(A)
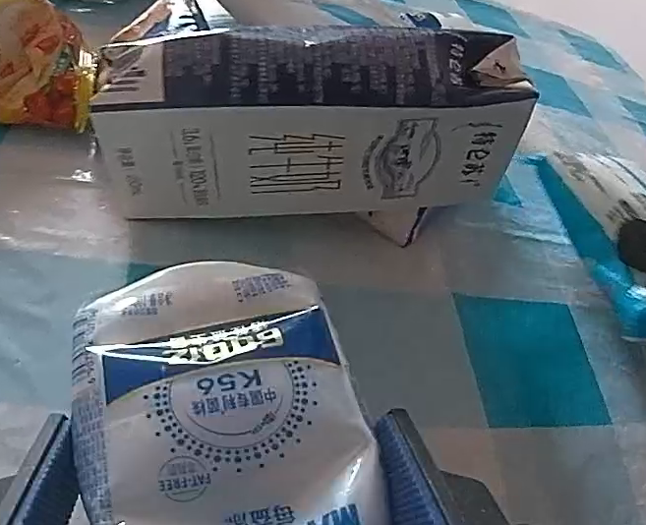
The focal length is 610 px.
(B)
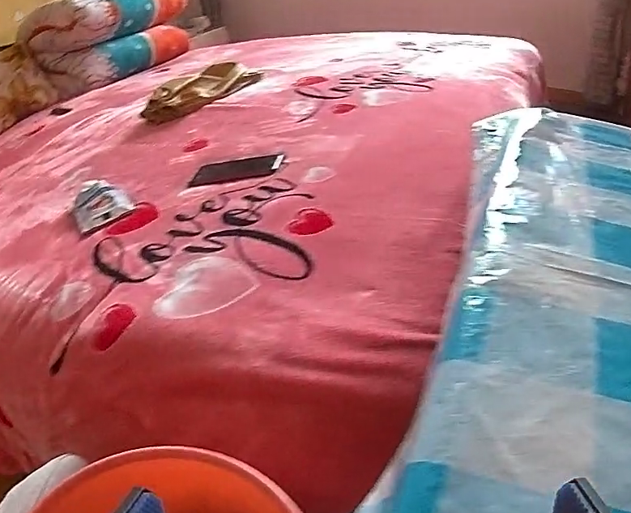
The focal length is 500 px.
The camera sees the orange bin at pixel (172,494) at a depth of 296 mm.
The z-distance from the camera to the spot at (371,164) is 659 mm.
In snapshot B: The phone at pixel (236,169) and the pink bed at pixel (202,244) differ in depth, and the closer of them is the pink bed.
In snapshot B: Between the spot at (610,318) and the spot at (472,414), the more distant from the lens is the spot at (610,318).
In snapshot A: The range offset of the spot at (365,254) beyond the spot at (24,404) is 77 mm.
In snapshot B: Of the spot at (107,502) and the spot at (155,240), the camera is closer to the spot at (107,502).
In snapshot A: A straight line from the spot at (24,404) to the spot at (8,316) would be 31 mm long.
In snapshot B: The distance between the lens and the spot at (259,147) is 795 mm.
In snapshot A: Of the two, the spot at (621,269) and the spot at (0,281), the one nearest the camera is the spot at (0,281).
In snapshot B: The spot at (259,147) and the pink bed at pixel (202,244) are 298 mm apart.
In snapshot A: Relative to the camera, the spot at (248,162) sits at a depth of 178 mm.
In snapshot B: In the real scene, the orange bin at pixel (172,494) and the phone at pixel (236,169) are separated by 525 mm, point to point.
